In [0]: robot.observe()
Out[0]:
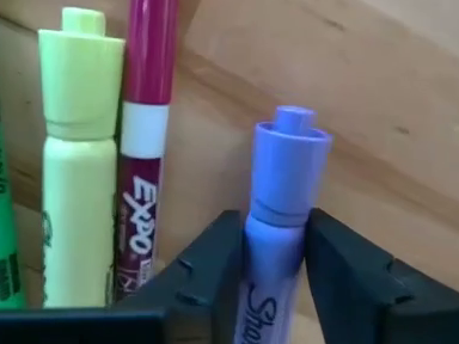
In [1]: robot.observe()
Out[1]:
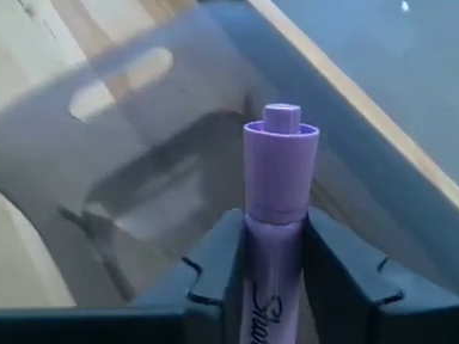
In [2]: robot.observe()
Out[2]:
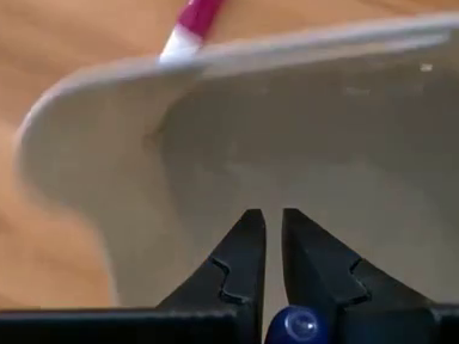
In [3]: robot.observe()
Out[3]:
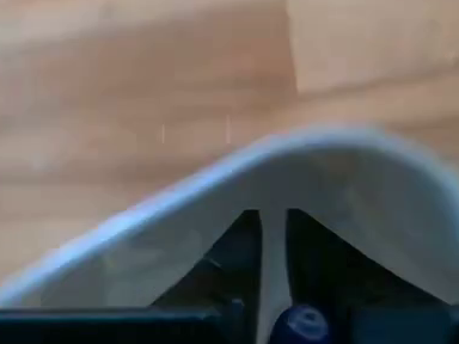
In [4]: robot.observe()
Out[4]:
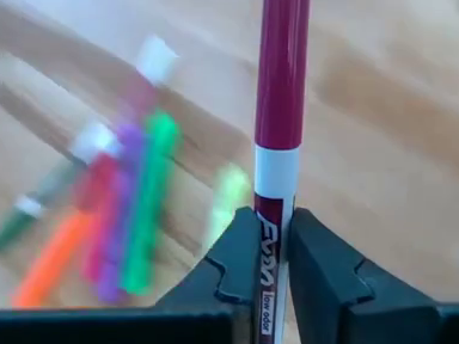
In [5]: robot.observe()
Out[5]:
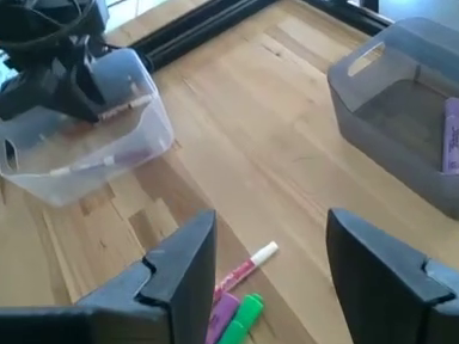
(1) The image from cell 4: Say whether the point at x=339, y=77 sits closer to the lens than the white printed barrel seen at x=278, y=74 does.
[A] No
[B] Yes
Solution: A
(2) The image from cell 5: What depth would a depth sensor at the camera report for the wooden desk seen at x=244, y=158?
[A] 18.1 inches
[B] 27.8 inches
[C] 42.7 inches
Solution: A
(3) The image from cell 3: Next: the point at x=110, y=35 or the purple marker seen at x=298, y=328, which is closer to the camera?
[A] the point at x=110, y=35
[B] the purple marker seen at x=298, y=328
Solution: B
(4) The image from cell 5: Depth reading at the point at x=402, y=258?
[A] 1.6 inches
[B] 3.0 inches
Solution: B
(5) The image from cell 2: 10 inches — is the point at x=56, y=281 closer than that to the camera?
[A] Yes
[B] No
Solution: A
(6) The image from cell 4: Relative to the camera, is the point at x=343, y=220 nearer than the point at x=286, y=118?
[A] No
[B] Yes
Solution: A
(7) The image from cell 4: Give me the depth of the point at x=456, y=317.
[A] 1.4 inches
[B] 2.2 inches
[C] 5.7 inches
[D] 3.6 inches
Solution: A
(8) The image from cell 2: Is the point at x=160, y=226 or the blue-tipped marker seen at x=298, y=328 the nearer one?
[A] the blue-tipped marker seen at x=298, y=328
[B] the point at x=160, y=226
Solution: A
